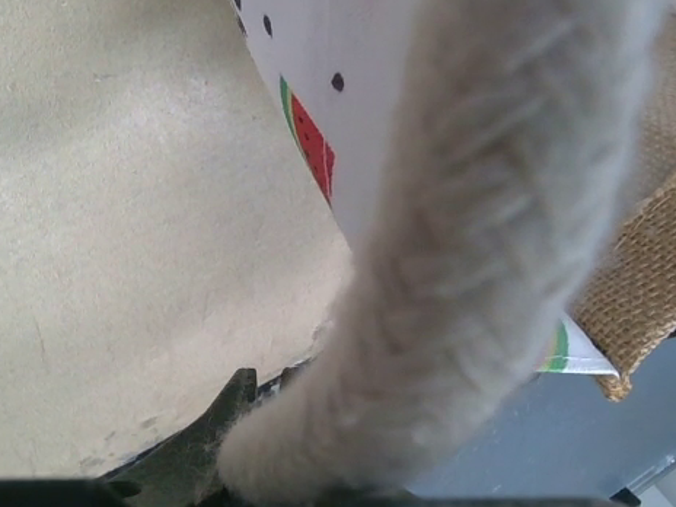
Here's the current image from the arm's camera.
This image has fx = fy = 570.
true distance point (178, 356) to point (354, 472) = 8.7 inches
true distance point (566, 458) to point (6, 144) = 23.7 inches
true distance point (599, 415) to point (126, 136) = 21.8 inches
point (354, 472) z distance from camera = 2.5 inches
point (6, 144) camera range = 7.2 inches
